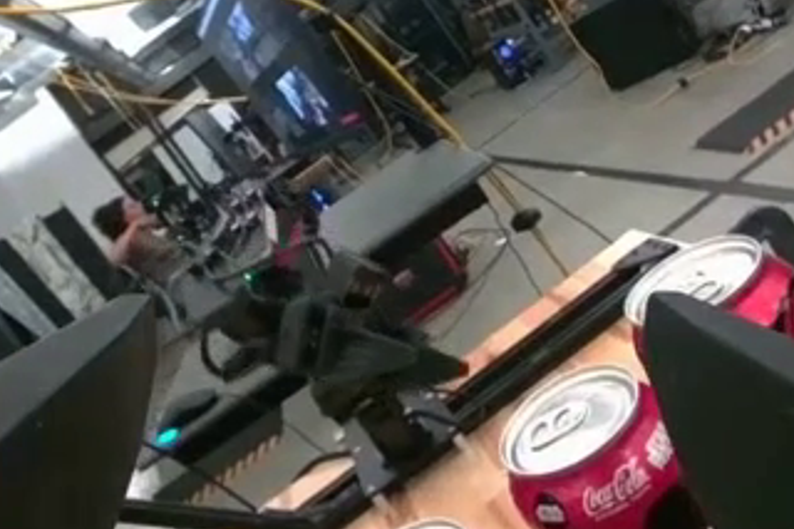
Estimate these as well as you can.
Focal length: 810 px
Distance from the fingertips to the red cans at (589, 440): 7.1 in.
